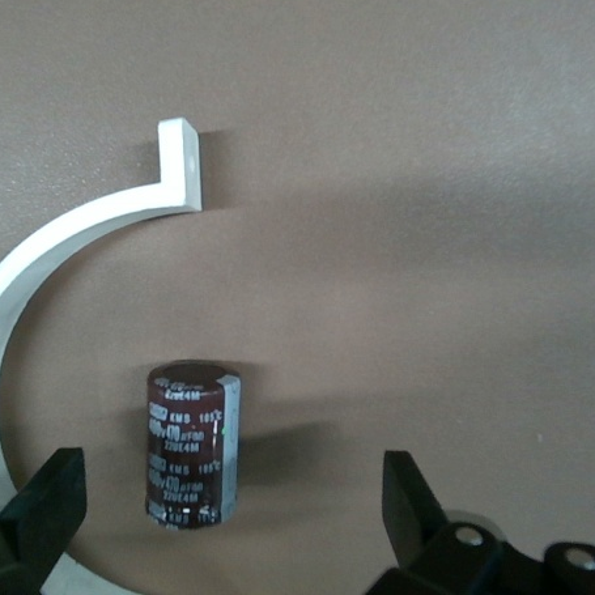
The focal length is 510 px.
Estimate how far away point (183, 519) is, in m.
0.155
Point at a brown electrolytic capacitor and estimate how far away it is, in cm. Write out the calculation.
Position in the image: (192, 395)
Edge pixels: (191, 528), (194, 362)
Size in the image = sqrt((194 - 191)**2 + (528 - 362)**2) = 166 px
Actual size ~ 5.1 cm
Distance = focal length * actual size / size in the image = 510 * 5.1 / 166 = 15.7 cm
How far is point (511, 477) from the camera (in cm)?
18.0
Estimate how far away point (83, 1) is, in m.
0.159
